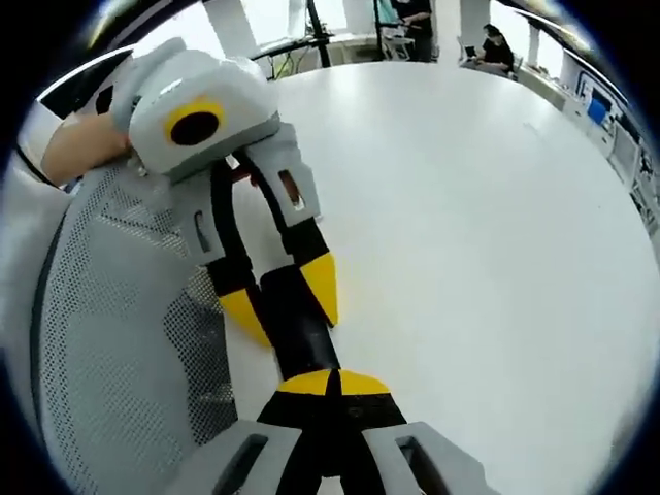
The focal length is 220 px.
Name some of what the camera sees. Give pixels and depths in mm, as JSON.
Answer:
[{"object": "remote", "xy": [299, 335], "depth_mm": 134}]

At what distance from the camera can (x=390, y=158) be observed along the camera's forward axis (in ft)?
0.695

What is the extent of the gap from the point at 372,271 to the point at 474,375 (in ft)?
0.362

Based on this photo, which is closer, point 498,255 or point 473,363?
point 473,363

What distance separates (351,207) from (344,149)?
0.312 ft

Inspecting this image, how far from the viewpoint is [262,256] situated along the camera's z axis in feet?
0.598

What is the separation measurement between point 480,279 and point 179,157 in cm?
20.6

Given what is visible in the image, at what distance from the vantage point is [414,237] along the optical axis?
0.544 feet

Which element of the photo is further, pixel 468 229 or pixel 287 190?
pixel 468 229

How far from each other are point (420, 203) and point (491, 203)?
3.15 inches

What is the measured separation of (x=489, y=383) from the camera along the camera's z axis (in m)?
0.107

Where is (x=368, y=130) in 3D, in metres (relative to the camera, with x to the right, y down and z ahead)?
(0.049, -0.176, 0.244)

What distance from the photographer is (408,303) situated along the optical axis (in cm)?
14.5

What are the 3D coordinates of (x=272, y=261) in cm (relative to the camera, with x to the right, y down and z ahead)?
(-4.9, -0.3, 17.8)

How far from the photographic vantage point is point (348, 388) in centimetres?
8.4

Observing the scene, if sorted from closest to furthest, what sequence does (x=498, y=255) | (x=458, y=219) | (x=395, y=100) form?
1. (x=498, y=255)
2. (x=458, y=219)
3. (x=395, y=100)

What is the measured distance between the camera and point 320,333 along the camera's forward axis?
0.136 m

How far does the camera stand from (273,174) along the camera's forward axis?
111 mm
